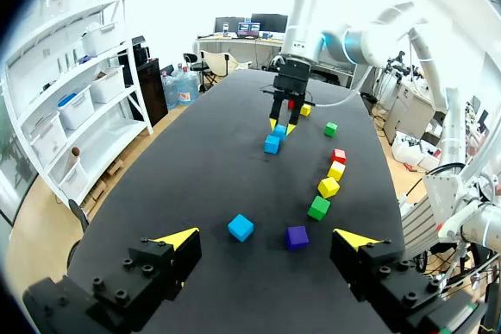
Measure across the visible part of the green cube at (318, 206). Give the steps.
Actual size ≈ 4.1 cm
Edge pixels: (314, 218), (323, 198)
Size in the image = √((323 - 314)² + (218 - 198)²) = 22 px
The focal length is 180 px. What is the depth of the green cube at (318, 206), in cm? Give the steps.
Depth = focal length × actual size / size in the image = 180 × 4.1 / 22 = 33.5 cm
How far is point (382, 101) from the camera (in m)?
2.379
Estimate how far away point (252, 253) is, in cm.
27.7
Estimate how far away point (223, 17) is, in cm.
246.2
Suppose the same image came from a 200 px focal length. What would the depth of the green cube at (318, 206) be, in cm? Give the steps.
Depth = focal length × actual size / size in the image = 200 × 4.1 / 22 = 37.3 cm
